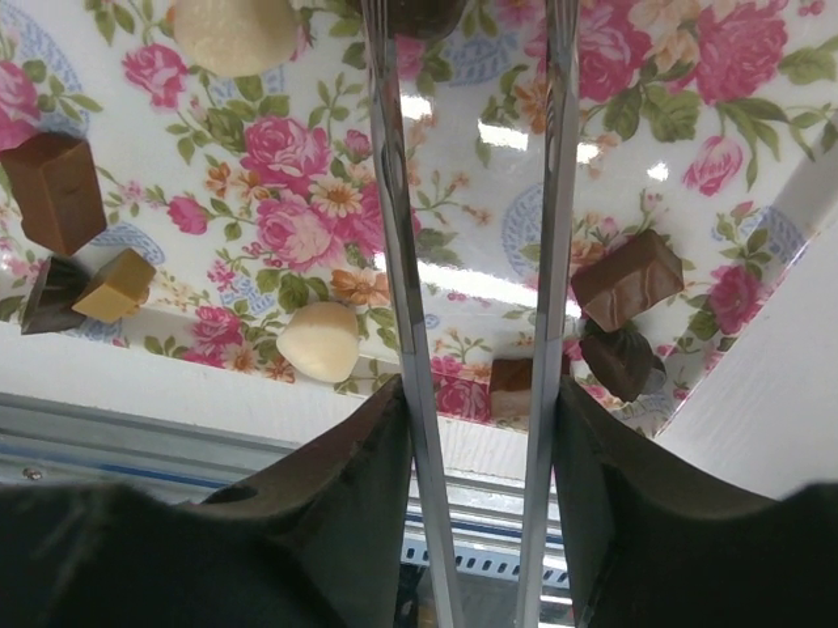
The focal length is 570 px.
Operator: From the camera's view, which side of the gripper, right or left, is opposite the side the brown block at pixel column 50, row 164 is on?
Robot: right
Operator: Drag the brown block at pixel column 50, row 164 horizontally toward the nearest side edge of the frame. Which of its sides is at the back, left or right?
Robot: right
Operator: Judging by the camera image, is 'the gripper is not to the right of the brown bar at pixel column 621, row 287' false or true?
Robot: true
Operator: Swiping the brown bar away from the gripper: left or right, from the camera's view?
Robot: right
